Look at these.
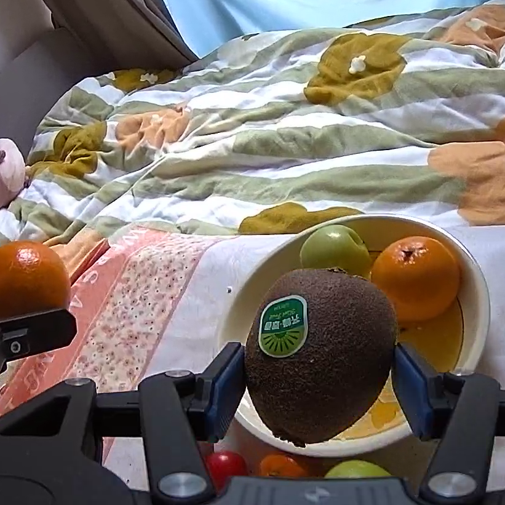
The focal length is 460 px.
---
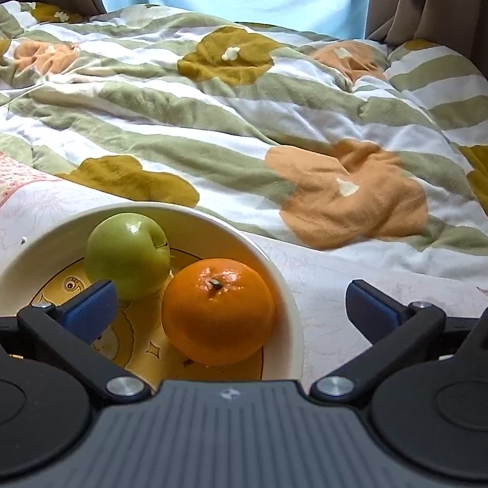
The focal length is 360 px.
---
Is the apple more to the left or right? left
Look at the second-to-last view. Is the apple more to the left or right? right
